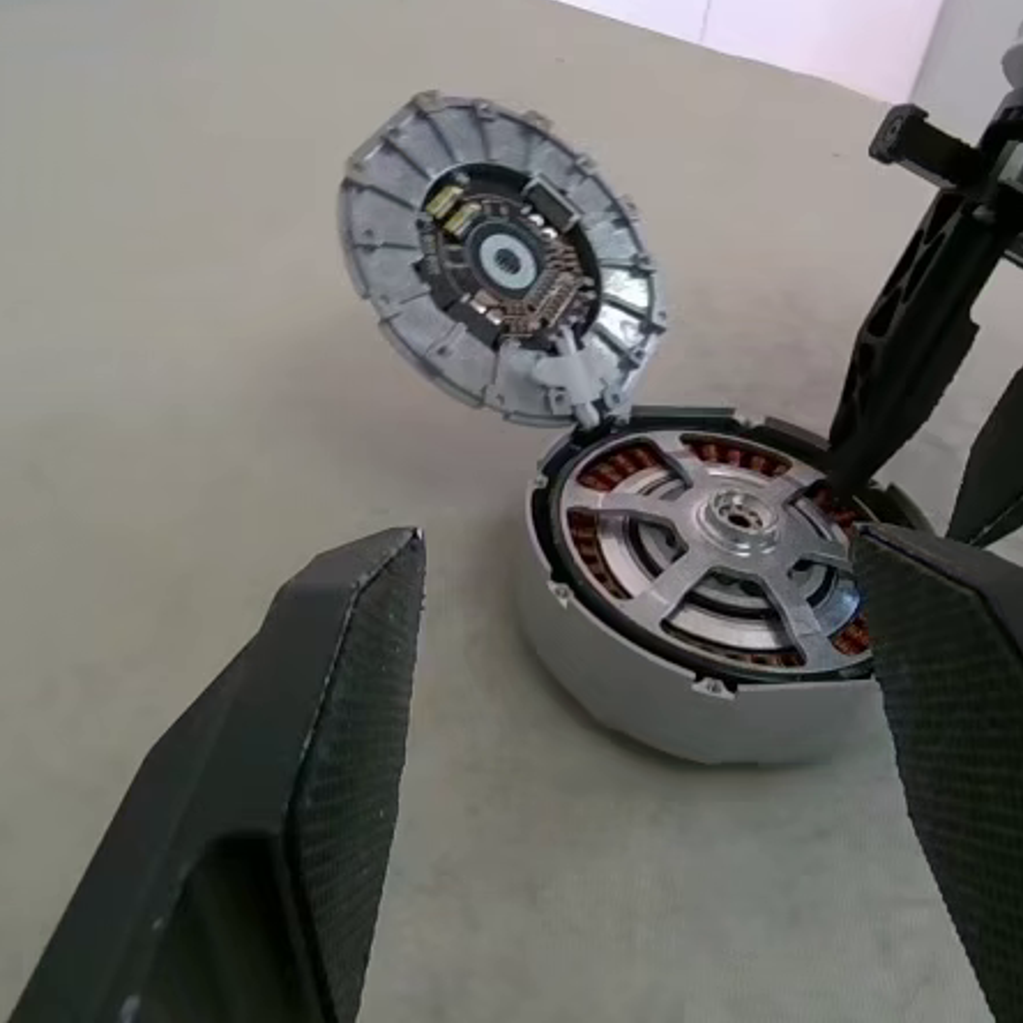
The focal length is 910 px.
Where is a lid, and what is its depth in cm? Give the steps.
Location: (498, 261)
Edge pixels: (374, 134), (633, 393)
Size in the image = √((633 − 374)² + (393 − 134)²) = 366 px
Actual size ≈ 9.0 cm
Distance = focal length × actual size / size in the image = 910 × 9.0 / 366 = 22.4 cm
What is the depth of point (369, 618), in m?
0.080
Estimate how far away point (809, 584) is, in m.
0.203
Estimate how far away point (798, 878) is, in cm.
18.0
